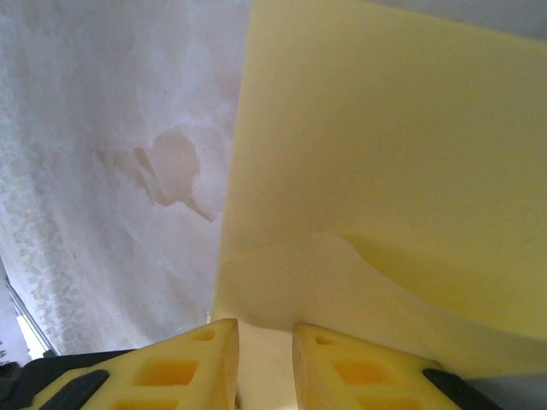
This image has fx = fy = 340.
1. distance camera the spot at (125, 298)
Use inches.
7.2in
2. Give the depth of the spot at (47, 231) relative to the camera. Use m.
0.258m
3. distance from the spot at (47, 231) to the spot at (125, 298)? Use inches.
4.9in
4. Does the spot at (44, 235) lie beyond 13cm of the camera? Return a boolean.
true
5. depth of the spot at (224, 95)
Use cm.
8.4cm
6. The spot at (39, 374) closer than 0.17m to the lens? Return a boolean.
true
